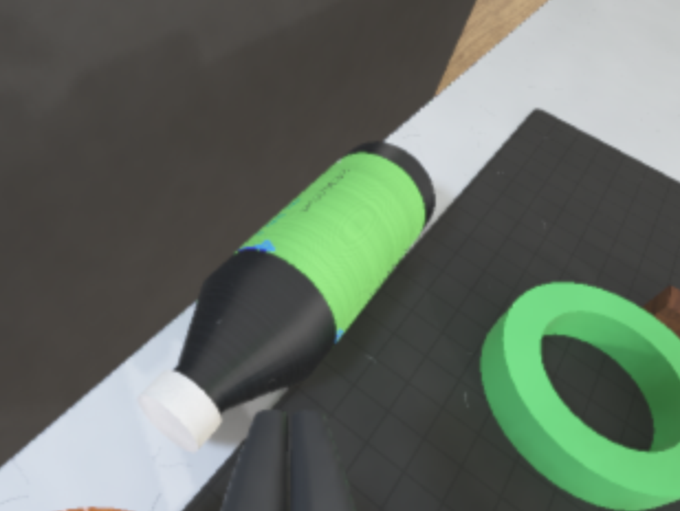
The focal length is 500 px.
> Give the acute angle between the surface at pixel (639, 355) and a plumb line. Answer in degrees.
Approx. 0°
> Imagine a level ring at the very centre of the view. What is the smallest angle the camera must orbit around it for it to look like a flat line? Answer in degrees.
Approx. 47°
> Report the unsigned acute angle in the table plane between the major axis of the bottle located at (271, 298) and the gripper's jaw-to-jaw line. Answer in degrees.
Approx. 56°
